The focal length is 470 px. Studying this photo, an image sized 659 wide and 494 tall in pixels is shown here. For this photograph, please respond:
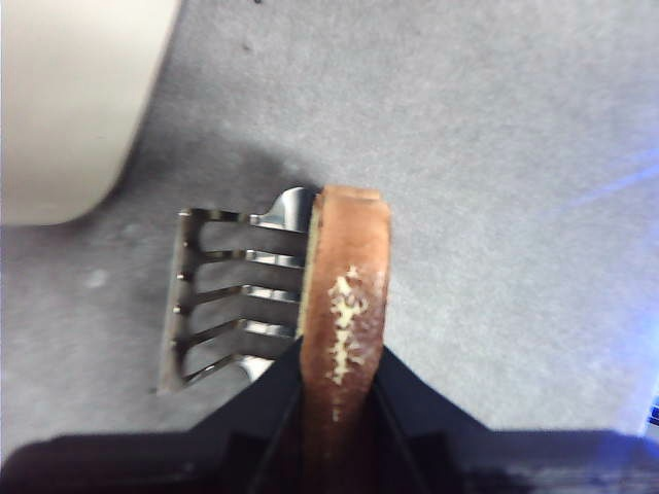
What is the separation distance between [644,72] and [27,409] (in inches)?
15.03

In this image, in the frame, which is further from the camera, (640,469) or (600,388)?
(600,388)

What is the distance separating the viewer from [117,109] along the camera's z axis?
0.700ft

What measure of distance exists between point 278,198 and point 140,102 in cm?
8.1

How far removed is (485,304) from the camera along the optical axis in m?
0.247

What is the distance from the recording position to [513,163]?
0.790 feet

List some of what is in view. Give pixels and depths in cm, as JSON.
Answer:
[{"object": "rack", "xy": [266, 293], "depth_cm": 25.6}, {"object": "crust", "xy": [347, 298], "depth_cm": 9.2}]

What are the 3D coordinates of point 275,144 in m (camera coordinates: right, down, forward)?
(-0.033, -0.055, 0.251)

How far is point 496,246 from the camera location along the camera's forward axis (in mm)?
245

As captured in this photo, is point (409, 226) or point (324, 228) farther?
point (409, 226)

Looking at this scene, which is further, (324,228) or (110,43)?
(110,43)

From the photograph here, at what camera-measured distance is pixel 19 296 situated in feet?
0.886

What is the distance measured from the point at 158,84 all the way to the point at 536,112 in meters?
0.199

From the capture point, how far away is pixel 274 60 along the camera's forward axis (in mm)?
248

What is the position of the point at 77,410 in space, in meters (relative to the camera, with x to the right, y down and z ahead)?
(-0.150, 0.094, 0.271)

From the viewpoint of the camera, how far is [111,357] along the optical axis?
10.50 inches

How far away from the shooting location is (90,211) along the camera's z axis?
263 millimetres

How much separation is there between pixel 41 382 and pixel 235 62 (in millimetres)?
213
